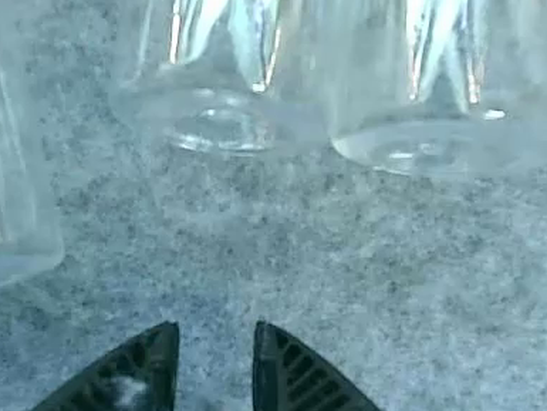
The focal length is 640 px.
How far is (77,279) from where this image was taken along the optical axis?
13.2 centimetres

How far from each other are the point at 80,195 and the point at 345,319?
0.205ft

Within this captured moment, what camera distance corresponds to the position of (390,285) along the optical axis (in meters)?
0.14

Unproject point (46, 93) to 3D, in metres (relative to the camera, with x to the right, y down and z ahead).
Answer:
(-0.049, -0.024, 0.137)

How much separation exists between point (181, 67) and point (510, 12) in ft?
0.25

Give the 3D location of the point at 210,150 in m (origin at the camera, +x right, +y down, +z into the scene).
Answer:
(-0.014, -0.012, 0.139)

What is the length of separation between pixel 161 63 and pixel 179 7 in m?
0.01

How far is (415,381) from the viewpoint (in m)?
0.14

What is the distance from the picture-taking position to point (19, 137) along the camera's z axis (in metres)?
0.14

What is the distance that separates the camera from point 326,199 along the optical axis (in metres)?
0.14

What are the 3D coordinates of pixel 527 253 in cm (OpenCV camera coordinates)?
(5.5, 1.1, 14.3)

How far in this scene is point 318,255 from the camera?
138 millimetres

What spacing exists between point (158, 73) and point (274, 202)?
38 millimetres

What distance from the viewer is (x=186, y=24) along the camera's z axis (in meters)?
0.14

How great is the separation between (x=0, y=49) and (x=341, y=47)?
7.5 cm

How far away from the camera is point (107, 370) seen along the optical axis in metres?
0.10

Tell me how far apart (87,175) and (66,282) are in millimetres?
23

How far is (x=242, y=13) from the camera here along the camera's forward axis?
145 mm
